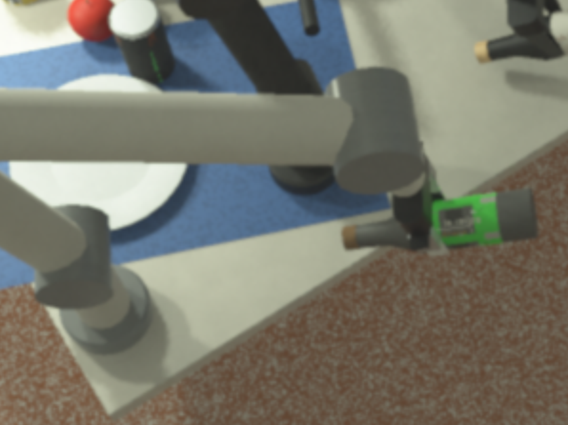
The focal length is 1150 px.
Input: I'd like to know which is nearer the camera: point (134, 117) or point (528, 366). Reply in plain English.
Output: It looks like point (134, 117) is nearer.
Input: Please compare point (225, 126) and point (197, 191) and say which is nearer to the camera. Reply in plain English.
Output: It's point (225, 126).
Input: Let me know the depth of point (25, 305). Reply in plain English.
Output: Estimated at 226 centimetres.
